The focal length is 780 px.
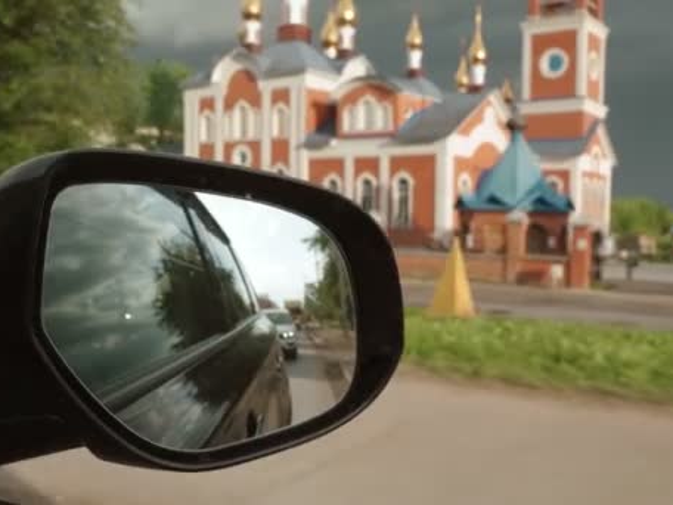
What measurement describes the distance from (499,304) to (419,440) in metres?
13.1

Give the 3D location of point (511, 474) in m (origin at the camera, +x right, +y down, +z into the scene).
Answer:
(0.81, 1.03, 3.58)

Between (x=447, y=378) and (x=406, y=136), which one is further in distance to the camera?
(x=406, y=136)

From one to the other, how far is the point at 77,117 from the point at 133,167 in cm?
1469

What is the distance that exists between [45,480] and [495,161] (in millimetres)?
33004

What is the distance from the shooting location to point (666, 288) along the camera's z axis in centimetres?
2235

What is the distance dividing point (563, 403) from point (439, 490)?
78.1 inches

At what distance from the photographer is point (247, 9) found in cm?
4536

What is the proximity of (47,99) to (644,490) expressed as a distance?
12838 millimetres

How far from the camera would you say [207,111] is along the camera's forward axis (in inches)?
1747

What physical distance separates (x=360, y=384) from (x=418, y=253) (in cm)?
2424

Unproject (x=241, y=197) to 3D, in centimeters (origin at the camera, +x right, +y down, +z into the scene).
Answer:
(-17, -10, 137)

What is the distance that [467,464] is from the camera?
12.3ft

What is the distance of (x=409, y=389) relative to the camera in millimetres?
5559

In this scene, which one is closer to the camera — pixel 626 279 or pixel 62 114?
pixel 62 114

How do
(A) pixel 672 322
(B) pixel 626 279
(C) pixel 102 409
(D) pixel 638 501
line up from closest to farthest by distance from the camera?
(C) pixel 102 409 < (D) pixel 638 501 < (A) pixel 672 322 < (B) pixel 626 279

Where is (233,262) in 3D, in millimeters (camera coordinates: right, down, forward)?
(-177, 17, 1348)

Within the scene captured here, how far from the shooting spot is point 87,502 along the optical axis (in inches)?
123

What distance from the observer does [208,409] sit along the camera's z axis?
1.26 metres

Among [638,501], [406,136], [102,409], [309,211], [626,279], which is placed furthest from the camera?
[406,136]

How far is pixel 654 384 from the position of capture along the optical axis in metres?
5.38

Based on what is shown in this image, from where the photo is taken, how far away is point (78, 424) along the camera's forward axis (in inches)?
36.8

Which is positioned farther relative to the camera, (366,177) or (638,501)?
(366,177)
